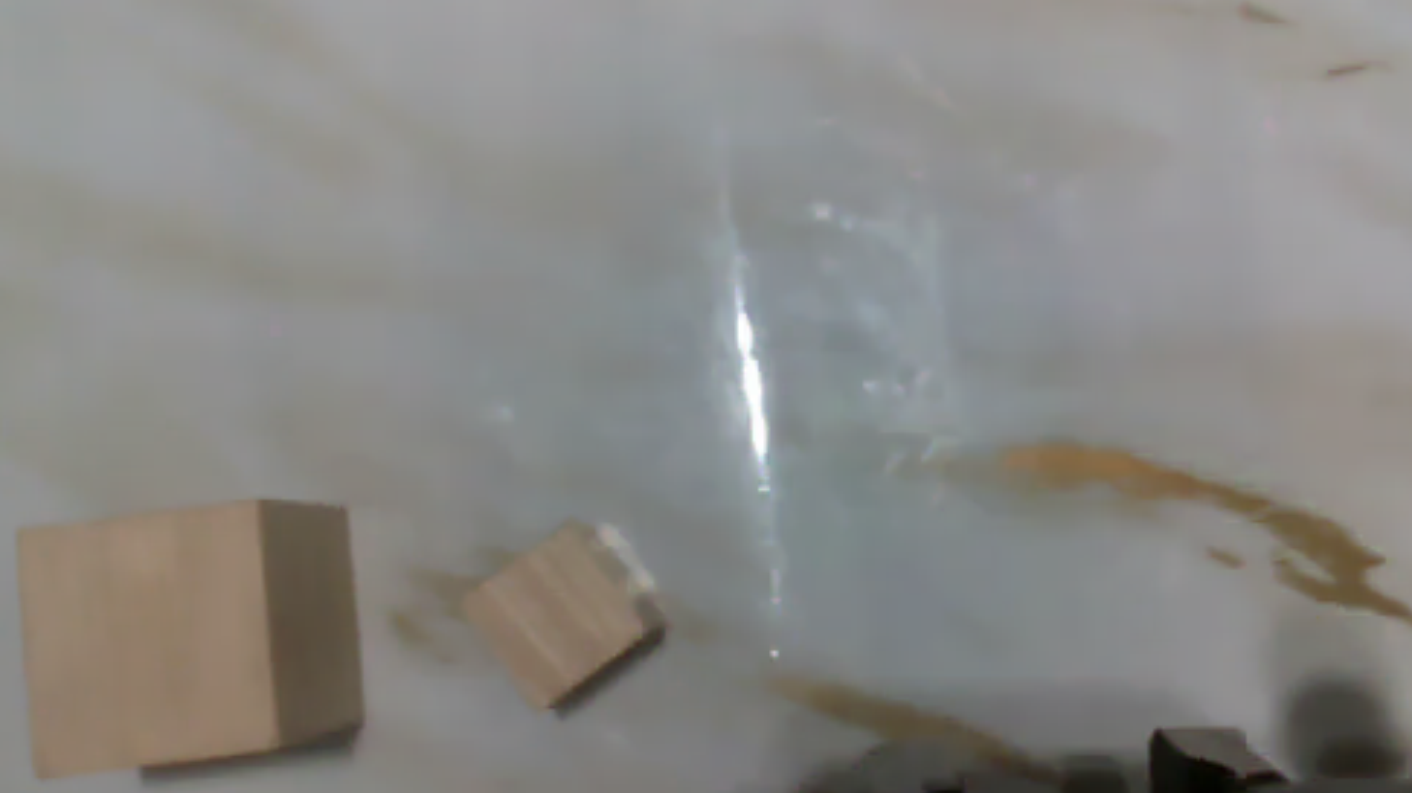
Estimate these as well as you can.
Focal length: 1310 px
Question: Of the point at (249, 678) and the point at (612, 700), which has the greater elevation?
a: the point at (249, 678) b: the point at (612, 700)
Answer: a

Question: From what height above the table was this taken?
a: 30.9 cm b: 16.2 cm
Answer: a

